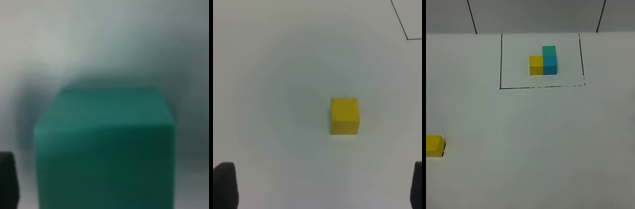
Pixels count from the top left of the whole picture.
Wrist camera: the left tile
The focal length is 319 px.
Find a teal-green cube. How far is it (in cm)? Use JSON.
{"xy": [106, 146], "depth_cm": 10.0}
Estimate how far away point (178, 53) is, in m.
0.136
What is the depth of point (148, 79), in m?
0.140
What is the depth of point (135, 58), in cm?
13.6
